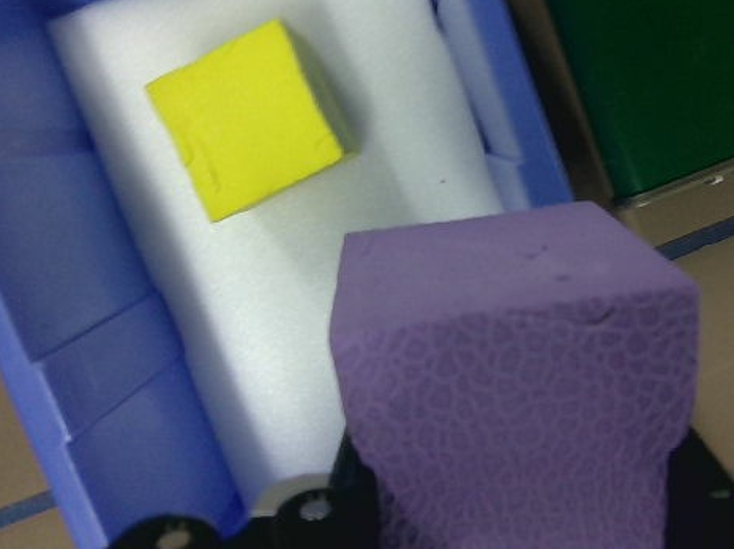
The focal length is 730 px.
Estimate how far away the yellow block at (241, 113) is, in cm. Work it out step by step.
Actual size ≈ 6.0 cm
Edge pixels: (212, 53), (280, 190)
Size in pixels = √((280 − 212)² + (190 − 53)²) = 153 px
Depth = focal length × actual size / size in pixels = 730 × 6.0 / 153 = 28.6 cm
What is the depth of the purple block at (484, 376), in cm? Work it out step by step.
Actual size ≈ 5.7 cm
Edge pixels: (338, 376), (693, 376)
Size in pixels = 693 − 338 = 355 px
Depth = focal length × actual size / size in pixels = 730 × 5.7 / 355 = 11.7 cm
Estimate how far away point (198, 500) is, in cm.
31.7
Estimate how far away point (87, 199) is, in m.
0.321
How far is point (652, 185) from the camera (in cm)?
31.7
